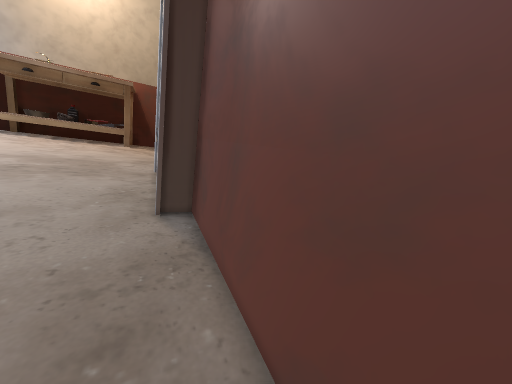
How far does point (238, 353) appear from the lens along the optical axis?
27.7 centimetres

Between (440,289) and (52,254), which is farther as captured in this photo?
(52,254)

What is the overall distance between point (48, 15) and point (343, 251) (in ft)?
15.028

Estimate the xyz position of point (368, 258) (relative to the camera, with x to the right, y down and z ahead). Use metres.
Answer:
(0.078, 0.046, 0.148)

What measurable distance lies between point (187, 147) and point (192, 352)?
0.588m

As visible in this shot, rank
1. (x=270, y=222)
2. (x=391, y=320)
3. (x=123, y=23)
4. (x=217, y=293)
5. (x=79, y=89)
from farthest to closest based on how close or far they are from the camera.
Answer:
(x=123, y=23), (x=79, y=89), (x=217, y=293), (x=270, y=222), (x=391, y=320)

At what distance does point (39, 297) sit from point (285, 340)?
0.368 metres

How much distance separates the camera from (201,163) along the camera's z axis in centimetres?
65.1

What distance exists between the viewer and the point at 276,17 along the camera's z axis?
0.892 ft

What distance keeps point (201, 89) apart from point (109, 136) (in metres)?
3.570

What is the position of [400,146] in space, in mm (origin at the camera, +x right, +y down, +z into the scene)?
(89, -28, 131)

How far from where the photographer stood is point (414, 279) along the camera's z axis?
0.122m

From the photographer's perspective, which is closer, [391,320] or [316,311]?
[391,320]

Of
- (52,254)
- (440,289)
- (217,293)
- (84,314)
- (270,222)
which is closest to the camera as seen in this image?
(440,289)

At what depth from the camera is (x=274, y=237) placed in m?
0.259

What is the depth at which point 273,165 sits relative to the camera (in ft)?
0.876

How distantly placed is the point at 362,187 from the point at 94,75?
3.653 meters

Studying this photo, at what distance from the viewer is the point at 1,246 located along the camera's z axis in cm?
42.6

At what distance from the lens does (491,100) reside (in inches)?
3.80

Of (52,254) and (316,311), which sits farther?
(52,254)

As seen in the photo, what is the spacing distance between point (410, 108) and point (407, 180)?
0.141 ft

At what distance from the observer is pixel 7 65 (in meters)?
2.419

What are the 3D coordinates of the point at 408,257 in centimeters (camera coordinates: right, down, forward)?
(9.0, 3.9, 12.5)
